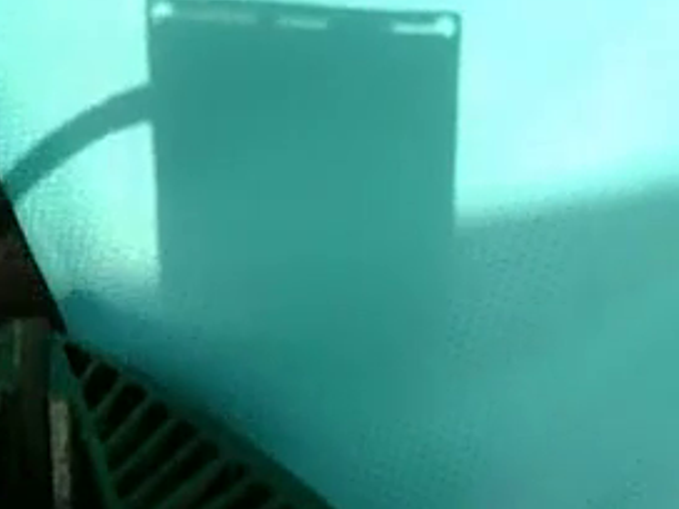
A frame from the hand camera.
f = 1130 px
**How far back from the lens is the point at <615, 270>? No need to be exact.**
Roughly 169 mm from the viewpoint.

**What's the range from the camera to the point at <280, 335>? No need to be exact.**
The depth is 161 mm.

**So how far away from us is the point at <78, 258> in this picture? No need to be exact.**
Estimated at 153 mm.

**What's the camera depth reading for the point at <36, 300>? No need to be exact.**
Looks like 172 mm.

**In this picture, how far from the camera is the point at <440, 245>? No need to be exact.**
Maybe 163 mm.

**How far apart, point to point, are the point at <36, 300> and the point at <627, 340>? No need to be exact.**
That's roughly 87 mm.

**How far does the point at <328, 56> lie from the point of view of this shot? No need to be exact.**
151 mm, roughly.

